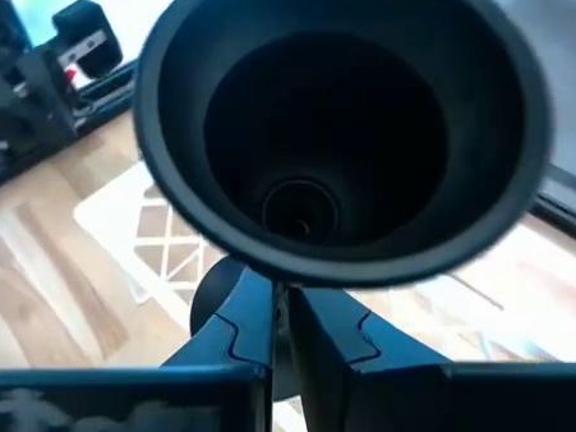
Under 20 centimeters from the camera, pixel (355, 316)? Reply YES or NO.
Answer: YES
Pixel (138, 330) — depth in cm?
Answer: 40 centimeters
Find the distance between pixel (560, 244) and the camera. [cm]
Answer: 48 centimeters
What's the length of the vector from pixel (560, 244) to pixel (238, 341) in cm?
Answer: 51 centimeters
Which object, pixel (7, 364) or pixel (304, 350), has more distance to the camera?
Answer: pixel (7, 364)
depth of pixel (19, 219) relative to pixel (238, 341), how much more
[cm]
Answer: 40 centimeters
